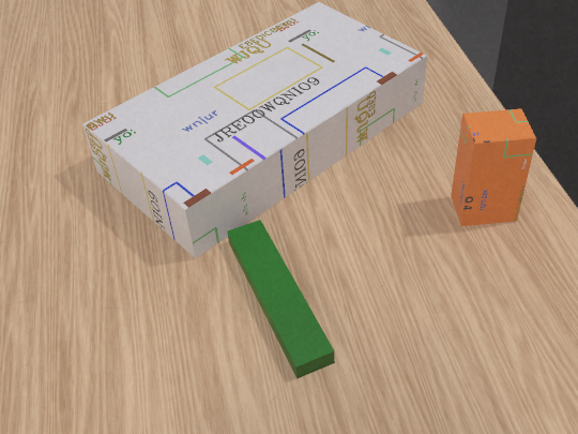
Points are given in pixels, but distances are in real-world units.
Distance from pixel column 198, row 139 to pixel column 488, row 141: 19.4 cm
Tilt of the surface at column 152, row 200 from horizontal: 90 degrees
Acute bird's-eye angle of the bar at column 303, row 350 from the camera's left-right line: 67 degrees
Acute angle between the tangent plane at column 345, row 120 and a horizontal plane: 90 degrees
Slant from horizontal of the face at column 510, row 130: 0 degrees
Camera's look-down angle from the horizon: 46 degrees
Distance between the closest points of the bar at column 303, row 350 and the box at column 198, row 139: 0.5 cm
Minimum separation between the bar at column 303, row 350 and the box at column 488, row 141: 12.5 cm
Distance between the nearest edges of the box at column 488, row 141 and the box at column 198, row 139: 8.4 cm
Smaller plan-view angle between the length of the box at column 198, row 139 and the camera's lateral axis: 43 degrees
